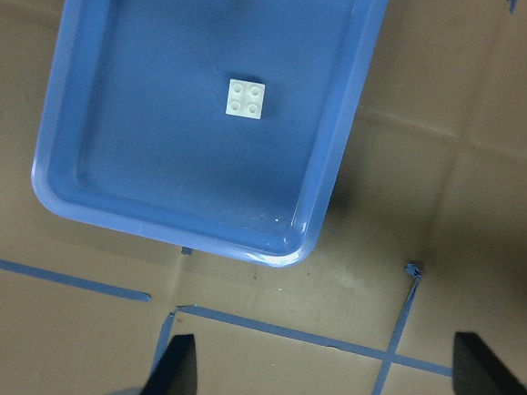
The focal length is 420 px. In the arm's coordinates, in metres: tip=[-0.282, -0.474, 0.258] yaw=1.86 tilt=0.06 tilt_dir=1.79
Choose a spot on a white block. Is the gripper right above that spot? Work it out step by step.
White block: at (246, 94)
Where the gripper would land: (292, 213)
Error right in the picture ≈ -0.041 m
Error up in the picture ≈ 0.117 m
Picture right, in the arm's axes = (cos(yaw), sin(yaw)) = (cos(1.86), sin(1.86)) = (-0.285, 0.958)
Picture up, in the arm's axes = (-sin(yaw), cos(yaw)) = (-0.958, -0.285)
Move = error right × picture right + error up × picture up = -0.041 × (-0.285, 0.958) + 0.117 × (-0.958, -0.285) = (-0.100, -0.073) m
New position = tip + move = (-0.282, -0.474) + (-0.100, -0.073) = (-0.382, -0.547) m
Distance to move = √((-0.100)² + (-0.073)²) = 0.124 m
Lined up (within 0.02 m)? 0.124 ≥ 0.02, so no
